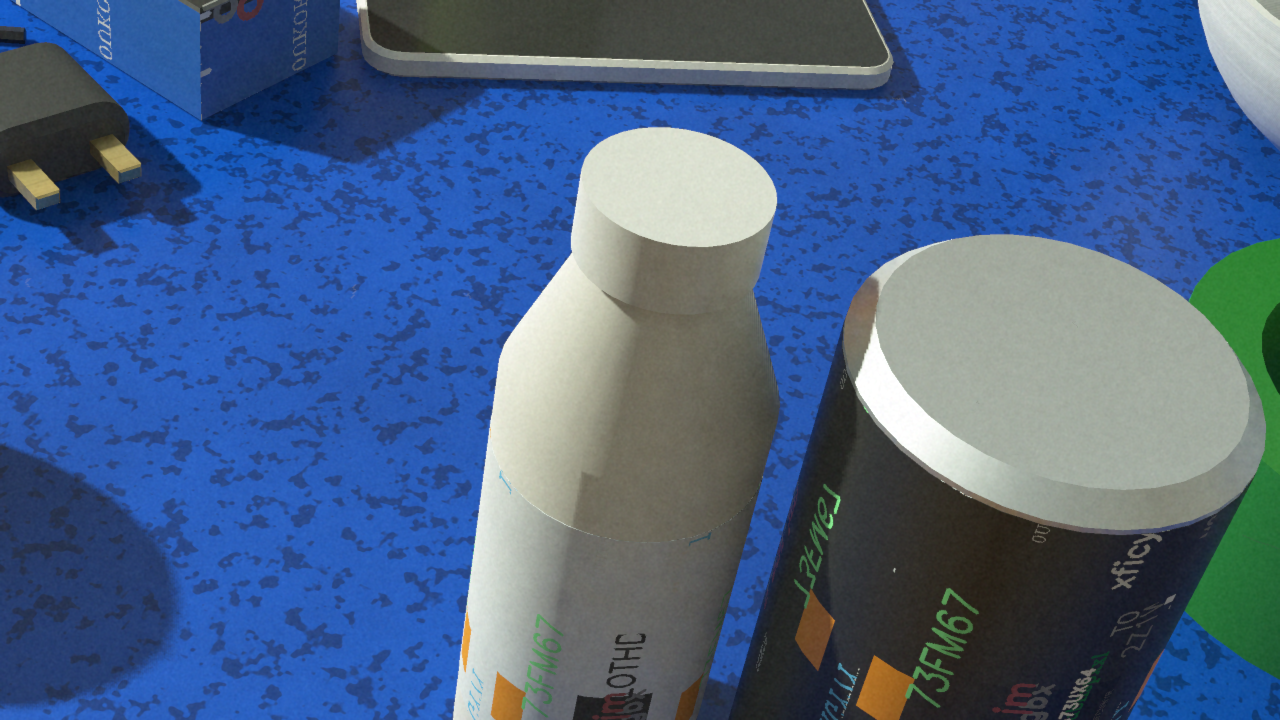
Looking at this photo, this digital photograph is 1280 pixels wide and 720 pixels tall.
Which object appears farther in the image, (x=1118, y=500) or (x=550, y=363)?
(x=550, y=363)

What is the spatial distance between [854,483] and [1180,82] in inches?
14.15

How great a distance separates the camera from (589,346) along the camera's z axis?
0.28m

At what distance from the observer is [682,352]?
0.28 metres

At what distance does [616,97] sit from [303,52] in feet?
0.30

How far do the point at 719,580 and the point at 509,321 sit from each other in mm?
154

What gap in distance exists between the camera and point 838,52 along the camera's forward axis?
557 mm

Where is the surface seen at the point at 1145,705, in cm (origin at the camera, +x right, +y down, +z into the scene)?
(10.8, 7.4, 39.1)

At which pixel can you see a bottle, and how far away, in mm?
(626, 444), 285 mm

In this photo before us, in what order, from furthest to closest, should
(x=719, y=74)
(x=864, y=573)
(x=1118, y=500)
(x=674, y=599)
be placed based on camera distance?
(x=719, y=74) → (x=674, y=599) → (x=864, y=573) → (x=1118, y=500)

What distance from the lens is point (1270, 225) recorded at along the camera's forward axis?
1.758ft

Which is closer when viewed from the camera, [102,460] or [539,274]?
[102,460]

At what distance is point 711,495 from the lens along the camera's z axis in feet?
0.96

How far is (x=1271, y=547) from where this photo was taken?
38.8 centimetres

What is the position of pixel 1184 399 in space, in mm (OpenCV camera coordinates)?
(82, 6, 276)

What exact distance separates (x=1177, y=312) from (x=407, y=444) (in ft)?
0.62

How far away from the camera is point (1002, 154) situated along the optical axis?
0.54 meters

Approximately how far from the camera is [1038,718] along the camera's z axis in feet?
0.94
